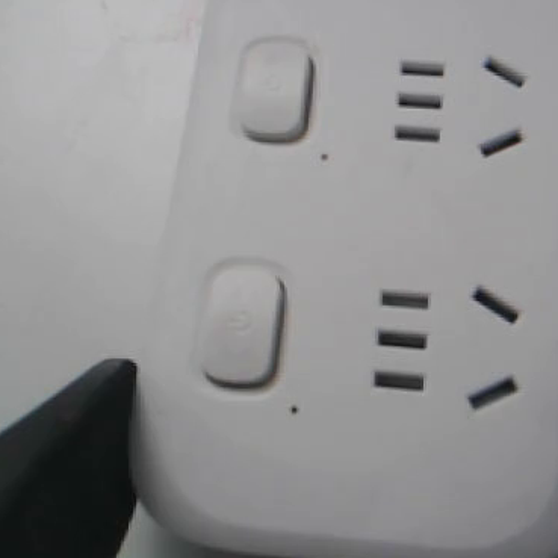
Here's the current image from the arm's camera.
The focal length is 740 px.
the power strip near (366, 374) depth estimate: 10.2 cm
